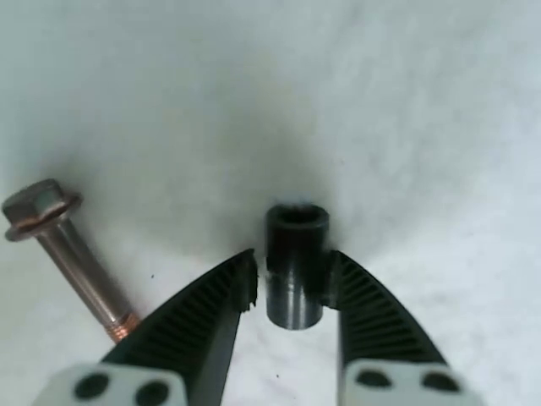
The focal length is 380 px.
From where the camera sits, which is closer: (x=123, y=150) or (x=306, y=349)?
(x=123, y=150)

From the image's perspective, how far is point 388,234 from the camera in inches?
4.68

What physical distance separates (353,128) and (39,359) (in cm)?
12.9

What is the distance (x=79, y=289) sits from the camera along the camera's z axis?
111mm

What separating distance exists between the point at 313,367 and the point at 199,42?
11.1cm

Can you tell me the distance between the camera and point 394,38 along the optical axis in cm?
9.9

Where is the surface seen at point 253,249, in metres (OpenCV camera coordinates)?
(-0.008, 0.015, 0.119)

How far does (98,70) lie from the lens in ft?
0.323

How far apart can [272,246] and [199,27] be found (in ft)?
0.199

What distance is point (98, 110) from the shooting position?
10.2 cm

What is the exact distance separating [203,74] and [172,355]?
69 mm

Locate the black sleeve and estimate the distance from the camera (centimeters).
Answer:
[297,283], 10.9 centimeters

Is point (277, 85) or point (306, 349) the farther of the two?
point (306, 349)

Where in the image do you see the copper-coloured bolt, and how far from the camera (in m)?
[74, 255], 0.108 m

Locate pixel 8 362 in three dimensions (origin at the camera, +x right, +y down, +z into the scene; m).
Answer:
(-0.093, 0.055, 0.130)

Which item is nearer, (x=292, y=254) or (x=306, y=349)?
(x=292, y=254)

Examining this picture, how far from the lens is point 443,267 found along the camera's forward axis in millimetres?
124

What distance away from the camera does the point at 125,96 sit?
0.332ft

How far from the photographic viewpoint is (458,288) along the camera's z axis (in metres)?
0.127
